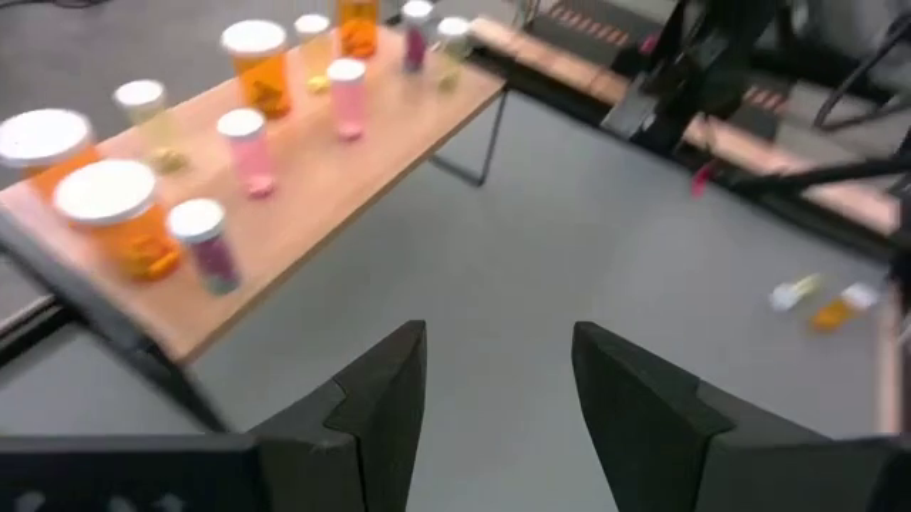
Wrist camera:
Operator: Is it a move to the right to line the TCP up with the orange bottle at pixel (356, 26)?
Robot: nope
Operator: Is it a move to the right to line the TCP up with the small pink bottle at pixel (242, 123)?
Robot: nope
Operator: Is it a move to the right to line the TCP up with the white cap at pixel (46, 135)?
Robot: nope
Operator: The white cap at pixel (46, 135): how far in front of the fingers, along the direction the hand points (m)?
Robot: approximately 0.175 m
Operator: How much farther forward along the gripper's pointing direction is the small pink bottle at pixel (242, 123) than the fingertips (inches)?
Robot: approximately 8.6 in
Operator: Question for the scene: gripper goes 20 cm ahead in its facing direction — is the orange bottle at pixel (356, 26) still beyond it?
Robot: yep
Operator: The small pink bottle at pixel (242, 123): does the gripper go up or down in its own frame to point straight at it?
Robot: up
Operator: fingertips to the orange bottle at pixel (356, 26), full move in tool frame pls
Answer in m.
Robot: 0.113 m to the left; 0.118 m up; 0.406 m forward
